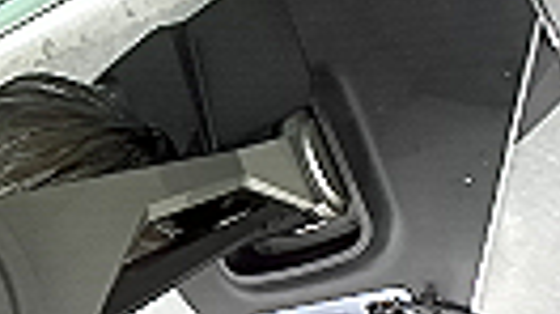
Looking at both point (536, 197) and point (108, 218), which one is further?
point (536, 197)

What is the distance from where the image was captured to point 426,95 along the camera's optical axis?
42.1 cm

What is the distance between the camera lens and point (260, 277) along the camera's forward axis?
1.524 feet

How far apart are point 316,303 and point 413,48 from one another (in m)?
0.313

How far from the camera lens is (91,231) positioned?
173 mm

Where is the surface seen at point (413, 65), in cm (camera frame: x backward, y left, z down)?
(-42.5, -14.6, -10.0)

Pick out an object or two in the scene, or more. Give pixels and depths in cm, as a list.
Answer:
- pale ledge (31, 53): 110.5 cm

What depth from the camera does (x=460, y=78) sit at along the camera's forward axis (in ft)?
1.337

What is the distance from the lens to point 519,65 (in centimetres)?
38.4

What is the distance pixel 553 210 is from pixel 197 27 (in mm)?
628

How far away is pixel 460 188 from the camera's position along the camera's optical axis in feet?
1.336

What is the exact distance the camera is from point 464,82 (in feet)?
1.331

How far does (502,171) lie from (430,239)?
0.100 meters

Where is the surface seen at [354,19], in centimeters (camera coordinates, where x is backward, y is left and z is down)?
(-44.7, -8.6, -16.0)

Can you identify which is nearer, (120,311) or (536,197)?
(120,311)

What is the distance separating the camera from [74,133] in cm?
36.4

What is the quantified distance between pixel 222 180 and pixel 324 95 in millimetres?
230

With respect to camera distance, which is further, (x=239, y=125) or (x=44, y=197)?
(x=239, y=125)
